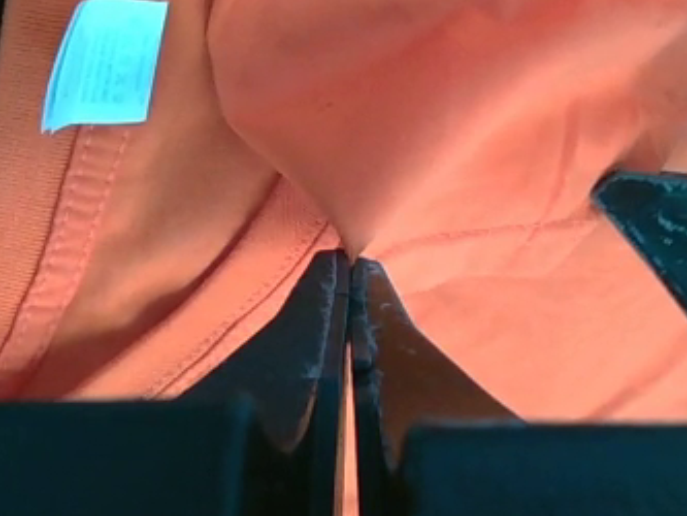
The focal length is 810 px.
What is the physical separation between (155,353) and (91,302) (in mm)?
21

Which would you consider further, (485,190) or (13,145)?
(485,190)

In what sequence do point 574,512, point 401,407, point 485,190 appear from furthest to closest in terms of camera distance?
1. point 485,190
2. point 401,407
3. point 574,512

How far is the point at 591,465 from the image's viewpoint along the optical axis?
33 millimetres

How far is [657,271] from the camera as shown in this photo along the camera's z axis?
0.235 meters

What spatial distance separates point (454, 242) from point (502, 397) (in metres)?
0.099

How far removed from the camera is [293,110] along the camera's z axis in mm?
184

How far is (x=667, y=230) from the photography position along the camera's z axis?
22.9 centimetres

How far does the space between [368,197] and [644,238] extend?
9.7 centimetres

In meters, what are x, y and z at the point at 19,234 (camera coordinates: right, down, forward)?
(-0.068, -0.005, 0.170)

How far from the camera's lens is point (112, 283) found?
0.619ft

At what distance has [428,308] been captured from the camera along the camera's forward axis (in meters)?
0.255

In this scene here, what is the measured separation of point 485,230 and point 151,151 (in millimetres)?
102

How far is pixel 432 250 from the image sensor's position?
0.224 metres

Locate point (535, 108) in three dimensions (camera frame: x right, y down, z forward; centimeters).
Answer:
(5.2, -4.0, 21.3)

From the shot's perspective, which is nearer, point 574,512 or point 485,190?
point 574,512

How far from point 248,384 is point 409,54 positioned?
12.3cm

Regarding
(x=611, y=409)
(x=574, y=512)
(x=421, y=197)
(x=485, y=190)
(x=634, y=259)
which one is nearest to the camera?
(x=574, y=512)

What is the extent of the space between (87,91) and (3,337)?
0.201ft

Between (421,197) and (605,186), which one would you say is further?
(605,186)

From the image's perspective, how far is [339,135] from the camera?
0.606 ft

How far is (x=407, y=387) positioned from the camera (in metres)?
0.087

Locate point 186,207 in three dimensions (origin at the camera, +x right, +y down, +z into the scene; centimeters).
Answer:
(-3.7, -1.2, 19.0)
